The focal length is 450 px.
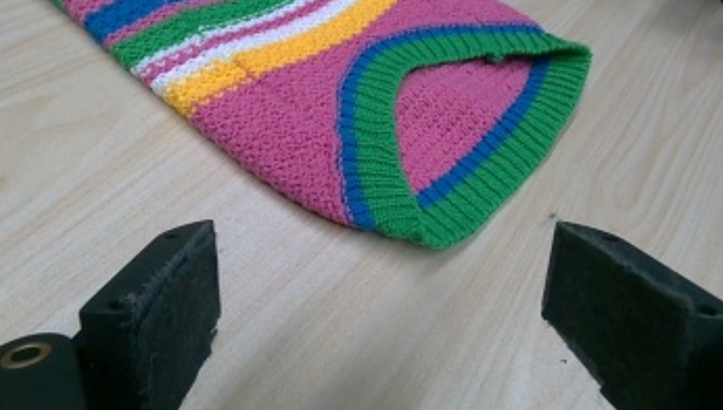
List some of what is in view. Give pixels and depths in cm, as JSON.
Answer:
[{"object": "hem", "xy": [444, 193], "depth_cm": 16.7}]

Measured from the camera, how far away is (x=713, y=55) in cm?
26.9

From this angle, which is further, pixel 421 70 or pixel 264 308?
pixel 421 70

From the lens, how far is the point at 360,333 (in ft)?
0.441

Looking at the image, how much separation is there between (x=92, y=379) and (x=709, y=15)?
0.376m

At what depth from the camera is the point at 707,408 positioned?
6.7 cm

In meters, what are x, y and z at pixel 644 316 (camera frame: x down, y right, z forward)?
(0.018, 0.044, 0.072)

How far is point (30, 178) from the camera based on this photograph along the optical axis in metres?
0.139

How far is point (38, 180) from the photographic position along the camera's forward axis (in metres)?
0.139

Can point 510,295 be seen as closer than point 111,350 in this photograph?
No

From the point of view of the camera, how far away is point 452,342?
139 mm

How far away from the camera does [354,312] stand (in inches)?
5.42

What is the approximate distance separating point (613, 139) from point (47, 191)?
226 millimetres

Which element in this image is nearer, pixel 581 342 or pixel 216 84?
pixel 581 342

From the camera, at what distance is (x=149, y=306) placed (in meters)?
0.064

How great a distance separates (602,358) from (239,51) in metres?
0.162

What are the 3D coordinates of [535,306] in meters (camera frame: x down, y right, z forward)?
(0.034, 0.058, 0.151)

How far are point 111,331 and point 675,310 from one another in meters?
0.080
